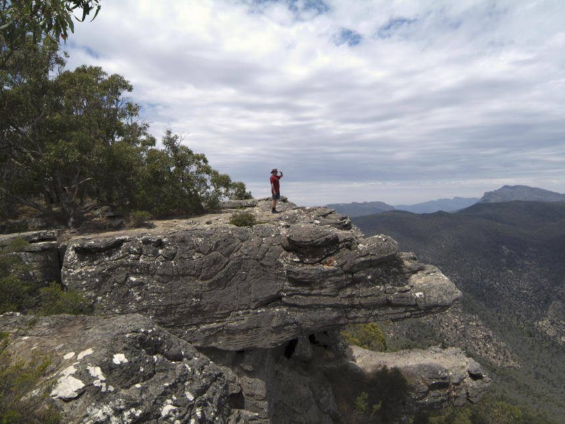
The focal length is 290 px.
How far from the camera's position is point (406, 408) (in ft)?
94.4

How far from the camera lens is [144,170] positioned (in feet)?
79.8

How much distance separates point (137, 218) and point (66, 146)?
6.54 m

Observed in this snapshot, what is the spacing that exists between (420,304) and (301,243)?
940 cm

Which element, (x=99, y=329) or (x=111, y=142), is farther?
(x=111, y=142)

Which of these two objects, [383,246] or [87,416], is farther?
[383,246]

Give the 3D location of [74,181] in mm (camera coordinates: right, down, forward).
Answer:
(-15360, -2259, 21963)

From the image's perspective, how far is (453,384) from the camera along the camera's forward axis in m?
30.1

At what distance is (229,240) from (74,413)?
13.2m

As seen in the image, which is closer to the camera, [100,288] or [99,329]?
[99,329]

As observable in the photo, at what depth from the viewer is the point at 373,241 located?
2061cm

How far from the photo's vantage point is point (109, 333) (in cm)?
919

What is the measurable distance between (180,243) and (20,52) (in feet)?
52.6

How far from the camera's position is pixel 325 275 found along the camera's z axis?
19.8 m

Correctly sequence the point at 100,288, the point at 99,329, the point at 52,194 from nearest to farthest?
the point at 99,329 → the point at 100,288 → the point at 52,194

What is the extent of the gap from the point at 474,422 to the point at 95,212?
5169cm

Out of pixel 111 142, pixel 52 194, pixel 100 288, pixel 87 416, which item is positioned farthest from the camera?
pixel 111 142

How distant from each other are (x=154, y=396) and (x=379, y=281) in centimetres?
1628

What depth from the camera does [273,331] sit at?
2016cm

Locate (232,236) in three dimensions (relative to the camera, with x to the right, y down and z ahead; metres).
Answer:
(-3.44, 1.67, 19.96)

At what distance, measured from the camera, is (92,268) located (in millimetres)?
18042

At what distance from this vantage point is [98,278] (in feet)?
58.6

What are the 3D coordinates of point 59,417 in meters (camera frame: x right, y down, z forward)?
(-5.05, 4.66, 6.76)
